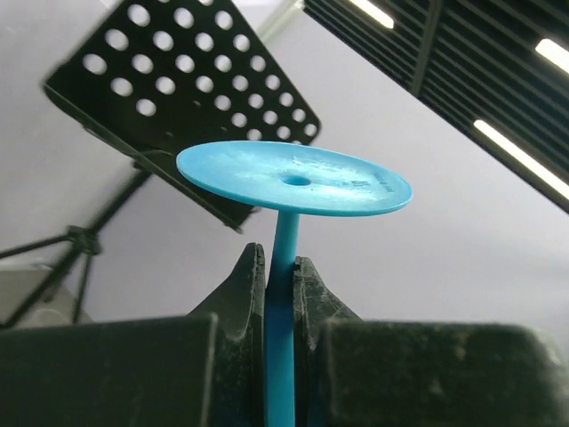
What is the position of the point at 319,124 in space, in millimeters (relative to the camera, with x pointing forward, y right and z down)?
(757, 70, -175)

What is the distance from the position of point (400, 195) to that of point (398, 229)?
0.774 m

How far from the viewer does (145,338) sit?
0.033 meters

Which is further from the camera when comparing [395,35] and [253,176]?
[395,35]

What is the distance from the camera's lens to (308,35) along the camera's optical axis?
97.2 centimetres

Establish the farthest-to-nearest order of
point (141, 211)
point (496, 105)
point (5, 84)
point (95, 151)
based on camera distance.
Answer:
1. point (496, 105)
2. point (141, 211)
3. point (95, 151)
4. point (5, 84)

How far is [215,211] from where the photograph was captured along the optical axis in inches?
27.05

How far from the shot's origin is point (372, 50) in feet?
13.055

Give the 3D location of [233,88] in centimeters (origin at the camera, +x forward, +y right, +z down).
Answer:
(62.7, -8.3, -20.4)

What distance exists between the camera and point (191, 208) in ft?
3.185

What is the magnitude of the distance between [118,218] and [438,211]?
31.29 inches

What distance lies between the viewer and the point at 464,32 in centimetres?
266.1

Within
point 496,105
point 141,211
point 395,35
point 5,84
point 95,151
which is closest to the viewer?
point 5,84

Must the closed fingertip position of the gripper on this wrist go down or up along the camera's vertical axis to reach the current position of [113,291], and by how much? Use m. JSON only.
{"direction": "down", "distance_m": 0.179}

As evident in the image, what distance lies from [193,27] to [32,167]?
0.454m

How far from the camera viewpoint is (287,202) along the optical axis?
10.2 centimetres

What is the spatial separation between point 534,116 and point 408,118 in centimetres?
248.6

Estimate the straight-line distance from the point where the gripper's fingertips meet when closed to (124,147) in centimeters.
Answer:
48.1

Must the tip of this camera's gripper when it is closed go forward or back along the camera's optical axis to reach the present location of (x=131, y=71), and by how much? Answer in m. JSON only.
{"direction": "forward", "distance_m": 0.384}

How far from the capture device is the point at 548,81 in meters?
2.326

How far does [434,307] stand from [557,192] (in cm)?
299.9

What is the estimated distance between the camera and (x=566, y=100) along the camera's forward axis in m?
2.422

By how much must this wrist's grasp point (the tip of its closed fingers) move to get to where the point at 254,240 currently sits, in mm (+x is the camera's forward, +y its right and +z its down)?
(770, -70, 46)

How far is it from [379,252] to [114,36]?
64.6cm

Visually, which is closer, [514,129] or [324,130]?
[324,130]

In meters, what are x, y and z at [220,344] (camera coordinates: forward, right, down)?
(0.041, -0.007, 0.014)

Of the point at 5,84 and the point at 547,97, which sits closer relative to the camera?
the point at 5,84
